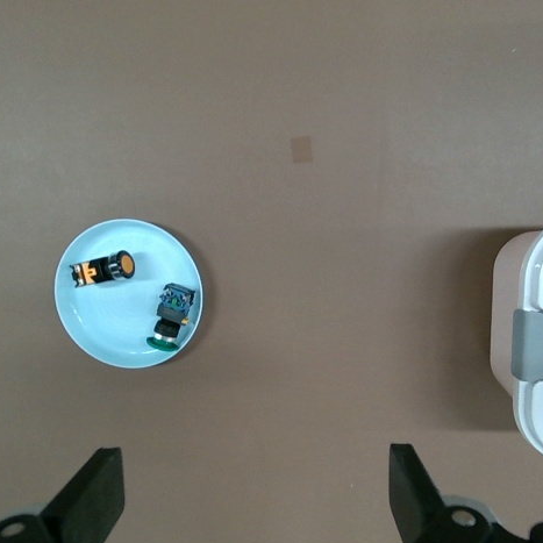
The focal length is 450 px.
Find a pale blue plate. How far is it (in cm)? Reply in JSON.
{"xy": [109, 319], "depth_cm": 57.2}
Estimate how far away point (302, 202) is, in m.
0.542
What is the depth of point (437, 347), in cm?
55.8
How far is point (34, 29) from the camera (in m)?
0.530
